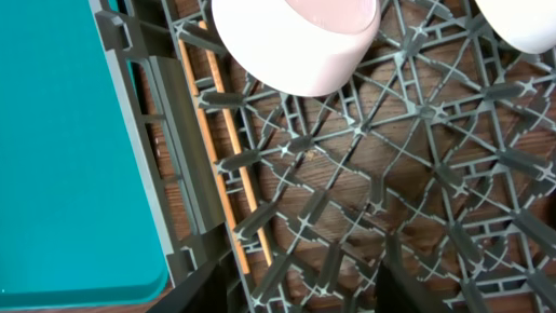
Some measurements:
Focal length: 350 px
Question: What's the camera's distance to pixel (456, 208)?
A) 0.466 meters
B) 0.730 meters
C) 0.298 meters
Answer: C

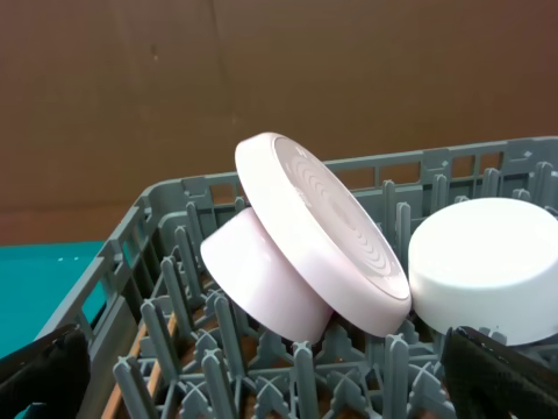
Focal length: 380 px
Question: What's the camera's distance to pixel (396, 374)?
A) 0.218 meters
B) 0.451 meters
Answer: A

